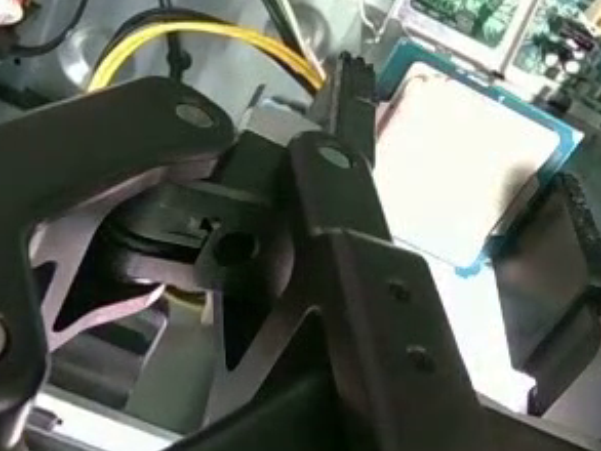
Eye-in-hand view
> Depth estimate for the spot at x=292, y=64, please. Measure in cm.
That's 29.0 centimetres.
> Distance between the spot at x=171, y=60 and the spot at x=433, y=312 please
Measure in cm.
About 26.1 centimetres apart.
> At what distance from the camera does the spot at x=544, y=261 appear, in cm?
The camera is 13.7 centimetres from the spot at x=544, y=261.
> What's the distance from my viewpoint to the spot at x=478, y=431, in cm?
I'd say 7.4 centimetres.
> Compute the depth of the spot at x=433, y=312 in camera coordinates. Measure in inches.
3.4 inches.
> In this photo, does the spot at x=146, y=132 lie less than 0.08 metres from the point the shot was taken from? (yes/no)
No
